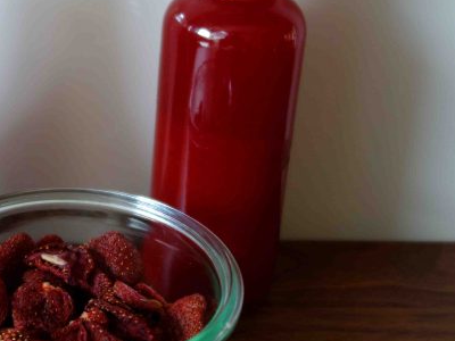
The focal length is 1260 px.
What's the physical length of the freeze-dried strawberry slice located at (65, 264)? Answer: 1.0 in.
Please determine how far apart the pile of dried strawberries located at (68, 332) and the freeze-dried strawberry slice located at (65, 264) are. Answer: 1.3 in.
